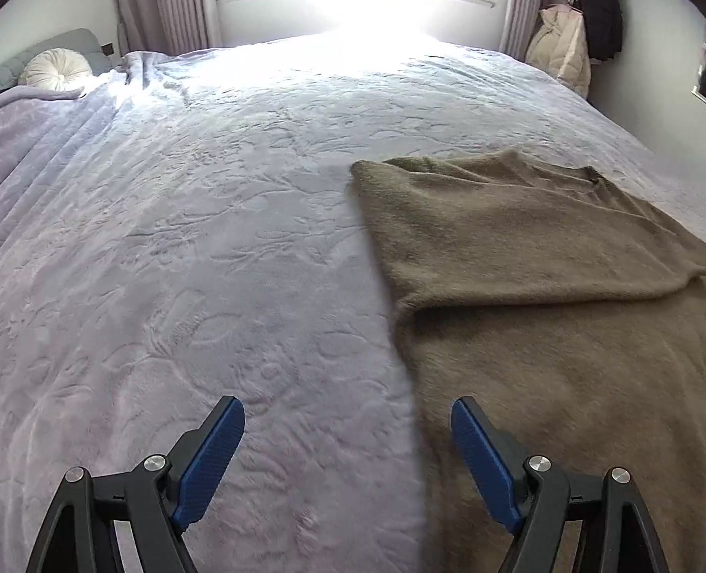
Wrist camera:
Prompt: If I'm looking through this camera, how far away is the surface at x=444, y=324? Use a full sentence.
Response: The z-distance from the camera to the surface at x=444, y=324 is 16.3cm.

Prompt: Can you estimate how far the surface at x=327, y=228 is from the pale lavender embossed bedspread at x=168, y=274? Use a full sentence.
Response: The vector from the pale lavender embossed bedspread at x=168, y=274 to the surface at x=327, y=228 has a length of 12.6cm.

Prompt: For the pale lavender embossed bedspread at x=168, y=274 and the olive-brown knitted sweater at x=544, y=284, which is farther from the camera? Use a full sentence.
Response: In this photo, of the pale lavender embossed bedspread at x=168, y=274 and the olive-brown knitted sweater at x=544, y=284, the more distant one is the pale lavender embossed bedspread.

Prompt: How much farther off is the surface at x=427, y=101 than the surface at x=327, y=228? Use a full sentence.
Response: The front-to-back separation from the surface at x=327, y=228 back to the surface at x=427, y=101 is 17.4cm.

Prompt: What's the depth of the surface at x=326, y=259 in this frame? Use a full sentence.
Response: From the lens, the surface at x=326, y=259 is about 20.8cm away.

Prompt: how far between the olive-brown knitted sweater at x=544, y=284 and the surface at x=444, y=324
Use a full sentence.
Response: The 3D distance between the olive-brown knitted sweater at x=544, y=284 and the surface at x=444, y=324 comes to 7.4cm.

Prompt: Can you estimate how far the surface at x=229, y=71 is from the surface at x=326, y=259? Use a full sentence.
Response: The real-world distance between the surface at x=326, y=259 and the surface at x=229, y=71 is approximately 78.6cm.

